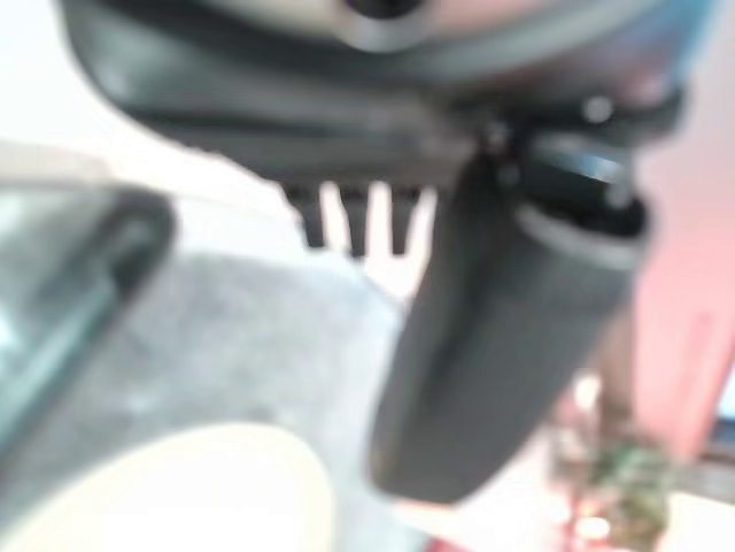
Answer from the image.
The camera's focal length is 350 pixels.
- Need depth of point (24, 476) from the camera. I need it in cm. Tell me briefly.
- 8.5 cm.
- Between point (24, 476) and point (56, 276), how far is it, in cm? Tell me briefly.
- Close to 5.0 cm.
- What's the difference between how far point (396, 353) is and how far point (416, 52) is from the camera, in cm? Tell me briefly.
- Around 3.0 cm deeper.
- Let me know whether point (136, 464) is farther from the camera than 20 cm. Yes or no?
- no
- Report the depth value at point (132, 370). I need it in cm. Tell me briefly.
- I'd say 11.1 cm.
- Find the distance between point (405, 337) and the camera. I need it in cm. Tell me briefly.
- 6.3 cm from the camera.
